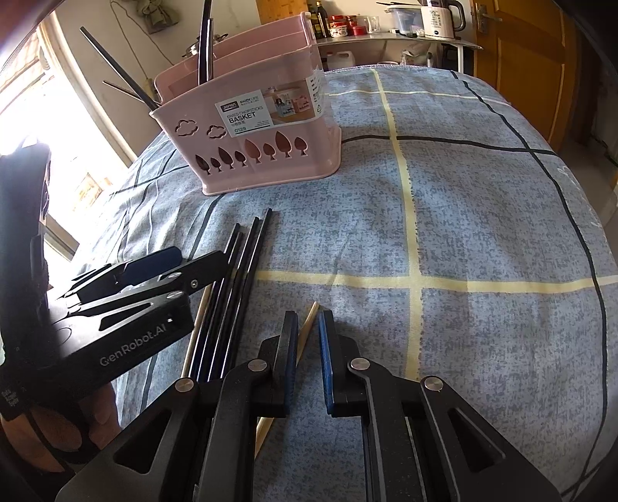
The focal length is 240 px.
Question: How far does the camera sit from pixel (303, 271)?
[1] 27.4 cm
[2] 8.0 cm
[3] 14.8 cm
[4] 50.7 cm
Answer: [3] 14.8 cm

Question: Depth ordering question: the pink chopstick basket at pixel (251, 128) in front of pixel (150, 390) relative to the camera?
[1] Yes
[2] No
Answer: [2] No

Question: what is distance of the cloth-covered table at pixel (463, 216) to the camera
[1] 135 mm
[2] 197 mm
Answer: [1] 135 mm

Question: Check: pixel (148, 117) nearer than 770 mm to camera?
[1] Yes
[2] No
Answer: [2] No

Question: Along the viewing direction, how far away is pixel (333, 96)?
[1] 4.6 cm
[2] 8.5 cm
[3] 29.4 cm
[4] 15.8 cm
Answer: [3] 29.4 cm

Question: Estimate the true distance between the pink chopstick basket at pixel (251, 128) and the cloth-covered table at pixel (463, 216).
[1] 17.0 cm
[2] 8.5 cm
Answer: [1] 17.0 cm

